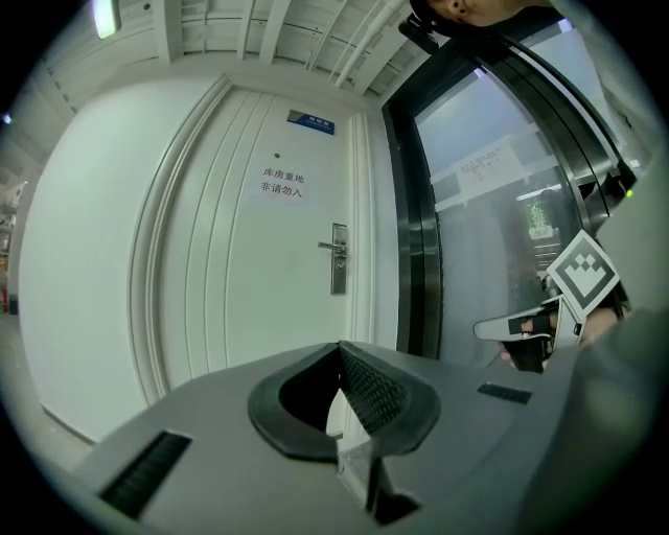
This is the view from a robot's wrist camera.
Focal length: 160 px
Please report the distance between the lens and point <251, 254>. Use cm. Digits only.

58.2

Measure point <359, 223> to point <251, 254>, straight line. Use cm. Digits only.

50.7

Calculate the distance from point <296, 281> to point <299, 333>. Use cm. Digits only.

22.3

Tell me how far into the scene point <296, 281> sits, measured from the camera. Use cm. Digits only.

64.5

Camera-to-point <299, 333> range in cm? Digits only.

62.7

